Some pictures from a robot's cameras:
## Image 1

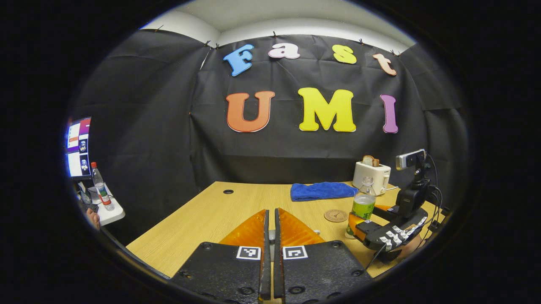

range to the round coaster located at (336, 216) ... 0.373m
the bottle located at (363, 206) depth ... 0.208m
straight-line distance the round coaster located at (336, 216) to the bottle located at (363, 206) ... 0.204m
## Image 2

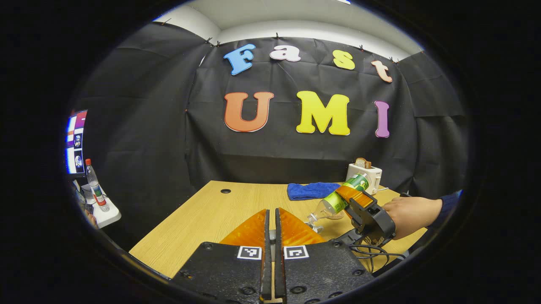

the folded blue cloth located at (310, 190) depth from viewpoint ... 0.594m
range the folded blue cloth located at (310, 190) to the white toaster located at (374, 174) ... 0.330m
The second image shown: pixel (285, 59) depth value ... 0.713m
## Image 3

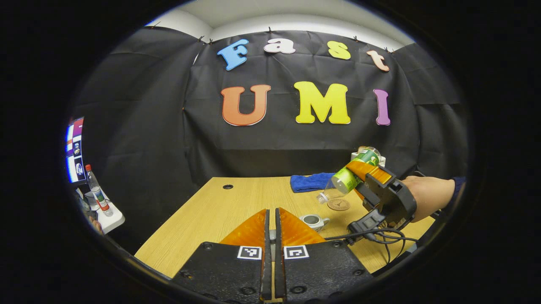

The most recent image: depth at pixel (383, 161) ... 0.477m
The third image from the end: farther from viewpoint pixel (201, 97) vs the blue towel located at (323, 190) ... Pixel (201, 97)
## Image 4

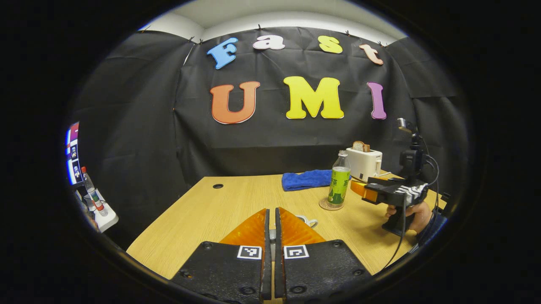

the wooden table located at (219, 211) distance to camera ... 0.382m
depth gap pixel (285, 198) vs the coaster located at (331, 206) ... 0.097m
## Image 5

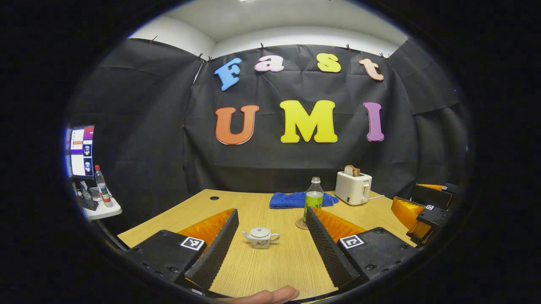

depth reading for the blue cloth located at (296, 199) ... 0.585m
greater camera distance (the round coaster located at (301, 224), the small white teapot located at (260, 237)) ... The round coaster
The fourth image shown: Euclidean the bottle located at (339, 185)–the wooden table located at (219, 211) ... 0.380m
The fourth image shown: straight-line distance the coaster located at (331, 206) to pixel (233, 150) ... 0.561m
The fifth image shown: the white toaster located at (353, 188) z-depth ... 0.490m
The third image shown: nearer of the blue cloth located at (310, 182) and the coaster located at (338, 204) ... The coaster
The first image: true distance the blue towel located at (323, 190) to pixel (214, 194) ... 0.509m
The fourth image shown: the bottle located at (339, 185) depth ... 0.343m
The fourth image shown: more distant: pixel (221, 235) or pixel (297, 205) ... Pixel (297, 205)
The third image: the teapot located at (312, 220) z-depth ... 0.283m
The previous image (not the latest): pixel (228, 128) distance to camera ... 0.705m
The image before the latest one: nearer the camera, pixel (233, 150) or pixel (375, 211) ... Pixel (375, 211)
